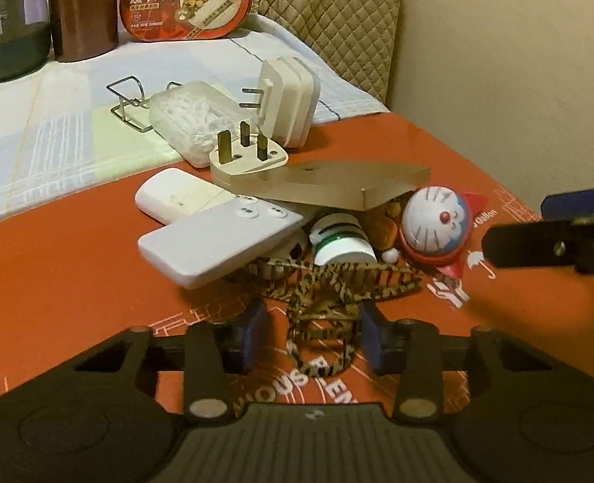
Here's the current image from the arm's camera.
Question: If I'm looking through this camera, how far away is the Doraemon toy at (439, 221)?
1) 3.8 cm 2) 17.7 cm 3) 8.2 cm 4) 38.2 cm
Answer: 2

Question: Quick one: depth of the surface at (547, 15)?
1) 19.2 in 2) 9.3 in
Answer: 1

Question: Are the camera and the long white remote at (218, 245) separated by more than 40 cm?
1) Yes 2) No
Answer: 2

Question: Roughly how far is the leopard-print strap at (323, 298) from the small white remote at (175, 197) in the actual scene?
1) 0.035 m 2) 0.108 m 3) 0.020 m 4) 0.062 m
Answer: 2

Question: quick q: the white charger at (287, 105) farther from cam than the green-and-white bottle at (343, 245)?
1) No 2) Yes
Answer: 2

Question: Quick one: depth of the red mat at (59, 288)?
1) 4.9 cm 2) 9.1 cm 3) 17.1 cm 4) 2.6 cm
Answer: 3

